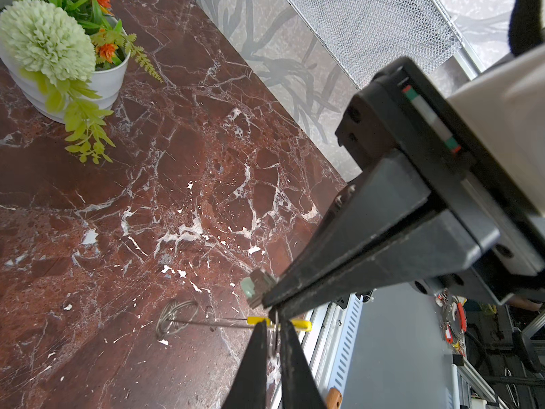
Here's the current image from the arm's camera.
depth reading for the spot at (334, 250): 8.9 cm.
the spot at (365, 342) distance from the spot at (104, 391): 46.3 cm.
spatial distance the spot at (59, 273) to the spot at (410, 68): 37.3 cm.
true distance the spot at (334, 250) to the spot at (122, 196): 35.0 cm.
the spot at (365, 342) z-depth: 49.4 cm.
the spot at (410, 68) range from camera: 9.1 cm.
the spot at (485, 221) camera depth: 8.0 cm.
